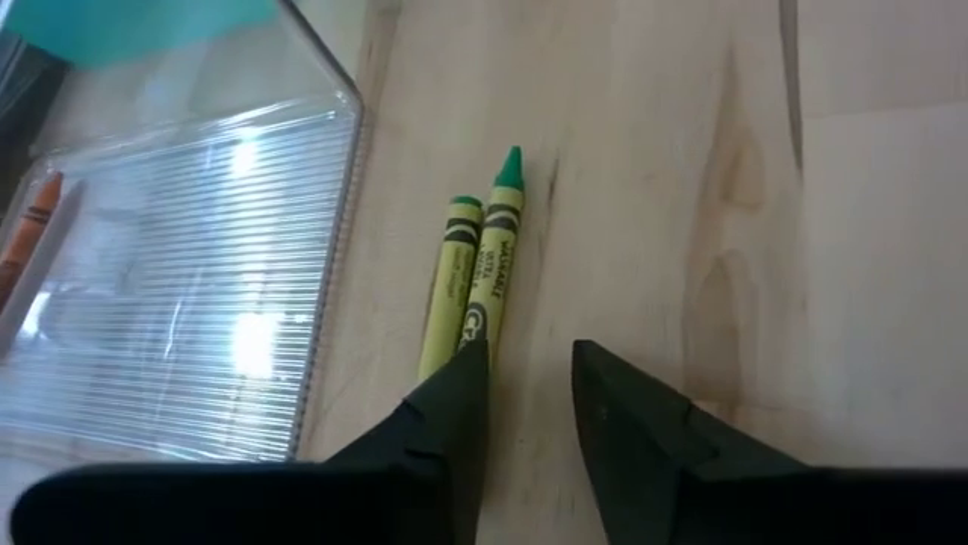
Tell me the sideways offset of the orange crayon relative to the end effector. I need it in centimeters. Answer in JSON. Count right as positive. -> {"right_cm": -22.4}
Let me know the depth of the orange crayon. I need it in centimeters. Answer in JSON. -> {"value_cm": 22.8}
In the gripper's frame of reference, is the orange crayon up or down from the jaws' axis, and how much, in centimeters? Answer in JSON. Positive means down. -> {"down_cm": -0.3}
